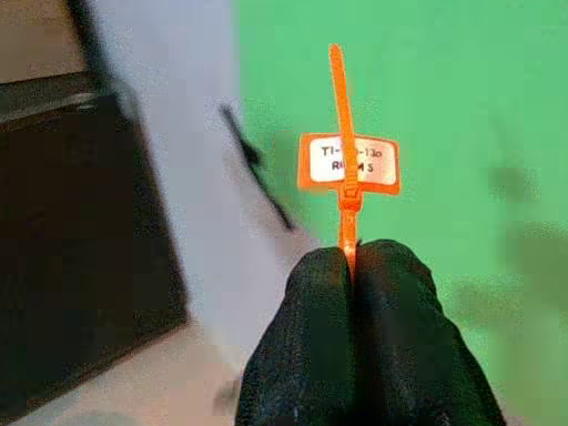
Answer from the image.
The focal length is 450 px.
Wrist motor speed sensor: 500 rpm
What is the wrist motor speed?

The wrist motor speed is 500 rpm.

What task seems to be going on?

The gripper is holding up an orange cable-tie label.

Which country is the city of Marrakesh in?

Morocco

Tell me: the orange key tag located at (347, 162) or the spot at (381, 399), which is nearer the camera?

The spot at (381, 399).

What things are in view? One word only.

Tag

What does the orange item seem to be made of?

Flexible plastic

